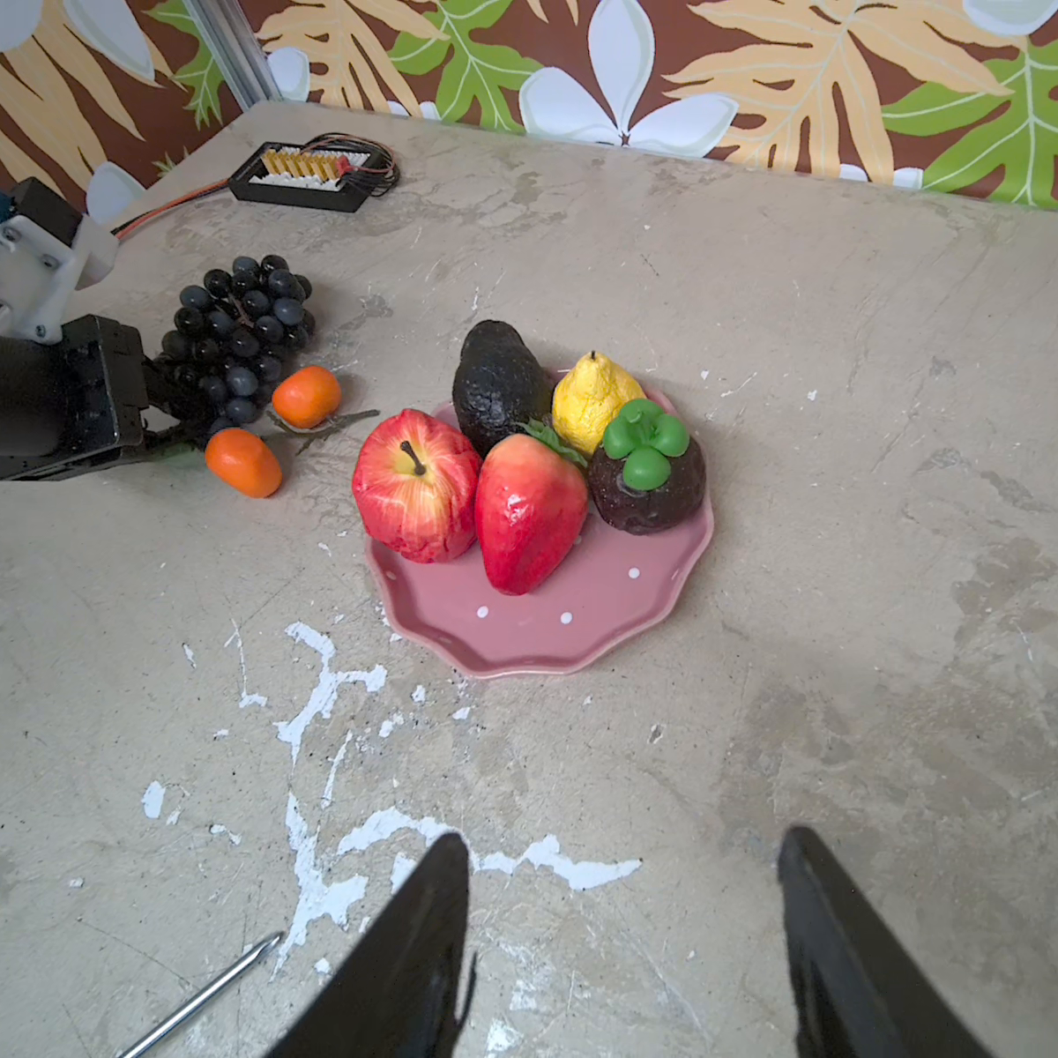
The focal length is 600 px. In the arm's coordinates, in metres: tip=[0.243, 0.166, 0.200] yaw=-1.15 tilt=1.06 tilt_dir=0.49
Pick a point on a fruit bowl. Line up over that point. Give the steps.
Fruit bowl: at (612, 589)
Going straight down, the gripper lands at: (664, 918)
Error right in the picture ≈ -0.021 m
Error up in the picture ≈ 0.141 m
Picture right, in the arm's axes = (cos(yaw), sin(yaw)) = (cos(-1.15), sin(-1.15)) = (0.408, -0.913)
Picture up, in the arm's axes = (-sin(yaw), cos(yaw)) = (0.913, 0.408)
Move = error right × picture right + error up × picture up = -0.021 × (0.408, -0.913) + 0.141 × (0.913, 0.408) = (0.120, 0.077) m
New position = tip + move = (0.243, 0.166) + (0.120, 0.077) = (0.363, 0.243) m
Distance to move = √(0.120² + 0.077²) = 0.143 m
Lined up to begin with (within 0.02 m)? 0.143 ≥ 0.02, so no
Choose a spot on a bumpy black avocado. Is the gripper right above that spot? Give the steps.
Bumpy black avocado: at (500, 394)
Going straight down, the gripper lands at: (664, 918)
Error right in the picture ≈ -0.077 m
Error up in the picture ≈ 0.229 m
Picture right, in the arm's axes = (cos(yaw), sin(yaw)) = (cos(-1.15), sin(-1.15)) = (0.408, -0.913)
Picture up, in the arm's axes = (-sin(yaw), cos(yaw)) = (0.913, 0.408)
Move = error right × picture right + error up × picture up = -0.077 × (0.408, -0.913) + 0.229 × (0.913, 0.408) = (0.178, 0.164) m
New position = tip + move = (0.243, 0.166) + (0.178, 0.164) = (0.421, 0.330) m
Distance to move = √(0.178² + 0.164²) = 0.242 m
Lined up (within 0.02 m)? 0.242 ≥ 0.02, so no
